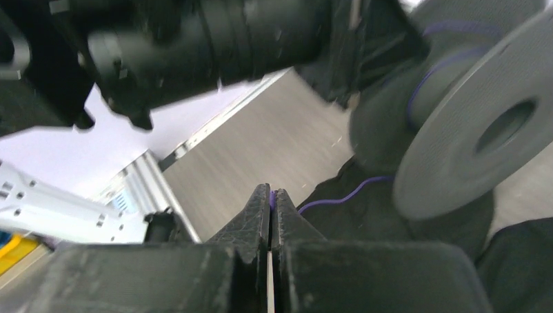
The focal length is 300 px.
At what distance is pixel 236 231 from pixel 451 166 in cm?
19.4

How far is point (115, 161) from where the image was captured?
714mm

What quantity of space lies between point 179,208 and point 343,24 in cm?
56.6

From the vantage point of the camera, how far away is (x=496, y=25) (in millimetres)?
217

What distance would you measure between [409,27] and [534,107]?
11.8 cm

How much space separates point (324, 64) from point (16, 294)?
33.53 inches

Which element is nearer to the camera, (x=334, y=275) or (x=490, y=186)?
(x=334, y=275)

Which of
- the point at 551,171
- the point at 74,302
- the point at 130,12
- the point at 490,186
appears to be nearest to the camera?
the point at 74,302

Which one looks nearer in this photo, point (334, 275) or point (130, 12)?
point (334, 275)

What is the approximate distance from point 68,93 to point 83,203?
291 millimetres

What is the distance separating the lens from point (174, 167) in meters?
0.693

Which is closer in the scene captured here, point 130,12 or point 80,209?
point 130,12

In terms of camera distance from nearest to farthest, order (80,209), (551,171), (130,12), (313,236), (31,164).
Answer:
(313,236) < (130,12) < (80,209) < (551,171) < (31,164)

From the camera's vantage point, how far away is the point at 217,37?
0.432 ft

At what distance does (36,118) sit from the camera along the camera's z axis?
0.450 ft

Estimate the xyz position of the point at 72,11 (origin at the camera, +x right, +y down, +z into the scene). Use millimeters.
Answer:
(-76, -54, 110)

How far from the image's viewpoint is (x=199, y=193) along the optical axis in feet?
2.069

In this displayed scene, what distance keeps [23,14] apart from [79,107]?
1.74 inches

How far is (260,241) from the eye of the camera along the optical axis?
3.22 inches

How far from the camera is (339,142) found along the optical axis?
586mm

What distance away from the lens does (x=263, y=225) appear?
94 mm

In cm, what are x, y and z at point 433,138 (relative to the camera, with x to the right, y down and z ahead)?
(9.7, -1.1, 18.4)

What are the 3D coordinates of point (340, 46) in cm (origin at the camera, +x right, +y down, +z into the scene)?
(3.2, -5.4, 14.7)
